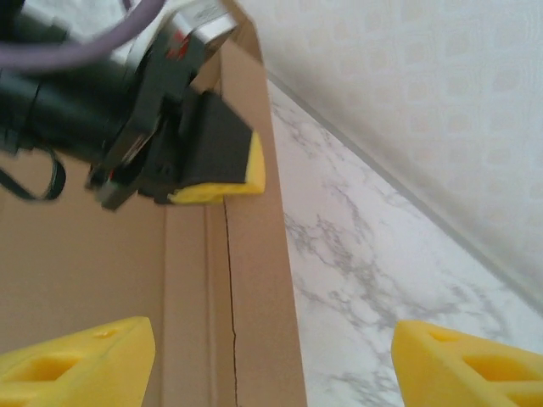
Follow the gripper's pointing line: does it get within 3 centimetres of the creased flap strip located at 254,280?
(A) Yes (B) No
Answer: (B) No
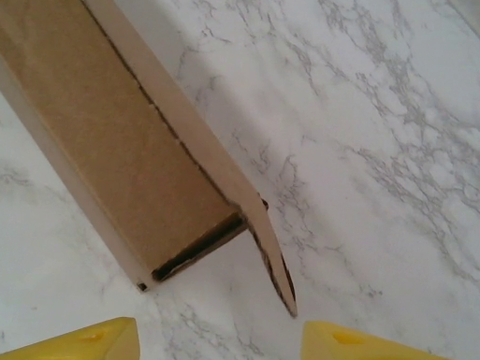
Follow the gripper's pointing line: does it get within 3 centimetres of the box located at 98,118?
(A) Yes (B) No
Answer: (B) No
